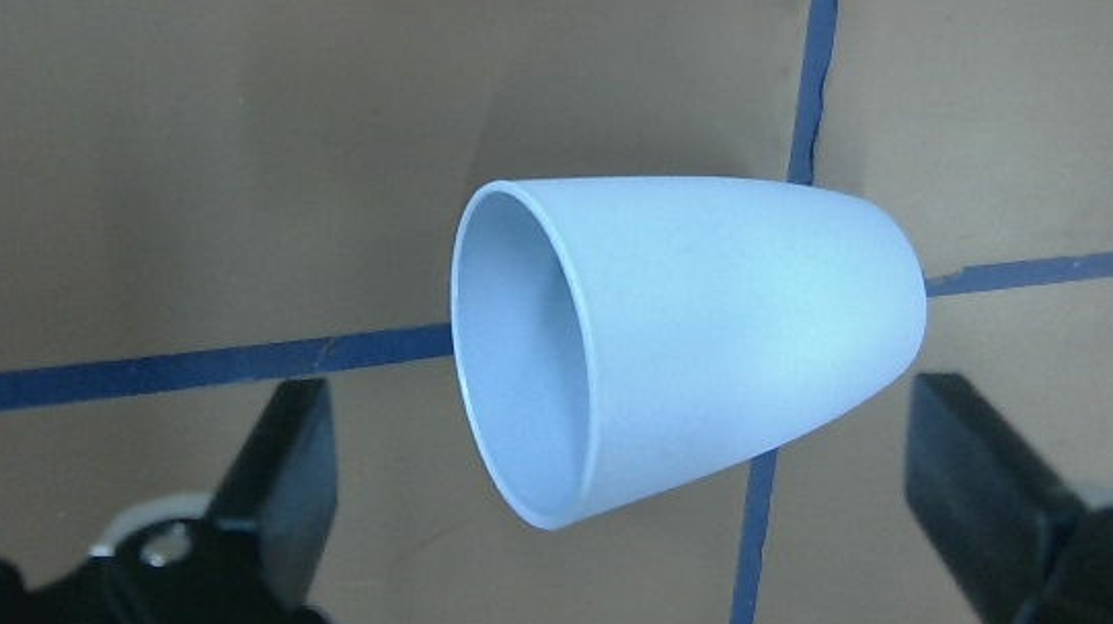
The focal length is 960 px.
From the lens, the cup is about 19.5 centimetres away.
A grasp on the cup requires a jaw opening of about 6.8 centimetres.
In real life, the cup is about 11.6 centimetres long.
